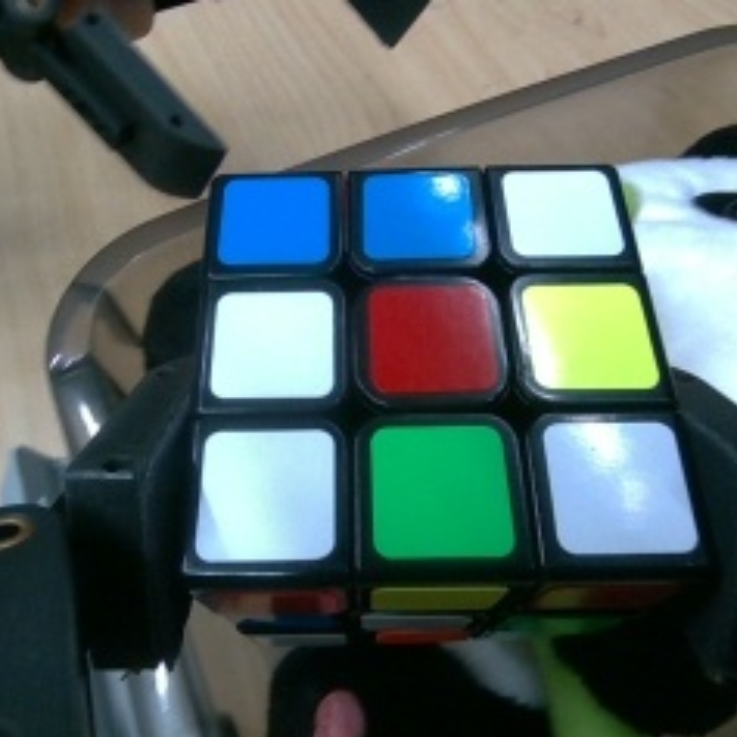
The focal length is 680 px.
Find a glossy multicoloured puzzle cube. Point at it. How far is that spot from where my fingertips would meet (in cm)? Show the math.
Where the fingertips would meet: pixel (400, 412), depth ~ 11.2 cm
Glossy multicoloured puzzle cube: pixel (436, 374), depth ~ 8.5 cm
Ahead = object depth - fingertip depth = 8.5 - 11.2 = -2.7 cm
Right of the fingertips ~ 0.2 cm
Down from the fingertips ~ -0.6 cm
Total distance = sqrt(ahead**2 + right**2 + down**2) = sqrt((-2.7)**2 + 0.2**2 + (-0.6)**2) = 2.8 cm
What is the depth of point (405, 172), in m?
0.100
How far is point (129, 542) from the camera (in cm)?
7.0
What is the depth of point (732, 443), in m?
0.075
